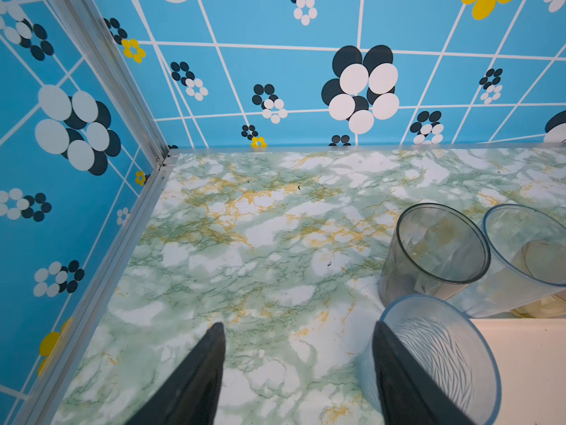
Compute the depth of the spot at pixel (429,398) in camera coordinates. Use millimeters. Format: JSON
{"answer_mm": 61}

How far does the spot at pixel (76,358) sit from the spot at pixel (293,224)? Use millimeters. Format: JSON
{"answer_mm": 333}

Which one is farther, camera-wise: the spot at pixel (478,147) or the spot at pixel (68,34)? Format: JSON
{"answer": "spot at pixel (478,147)"}

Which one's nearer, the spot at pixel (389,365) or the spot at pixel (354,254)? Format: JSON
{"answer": "spot at pixel (389,365)"}

